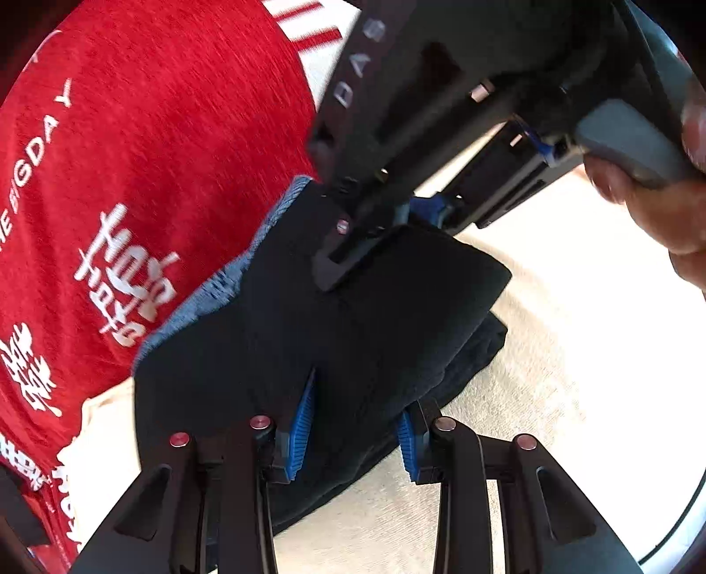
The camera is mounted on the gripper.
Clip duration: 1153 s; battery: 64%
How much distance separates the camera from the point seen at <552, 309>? Depth: 17.6 centimeters.
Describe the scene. A folded piece of dark cloth lies on a pale cream surface, with a red fabric bearing white characters beside it. Black gripper jaws with blue pads reach in from the bottom edge. Another black gripper, held by a hand, comes in from the upper right and touches the cloth.
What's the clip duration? 1153 s
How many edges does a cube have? A cube has 12 edges.
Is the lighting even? No, the right side is very bright and looks washed out.
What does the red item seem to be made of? It seems to be made of a soft, fuzzy textile.
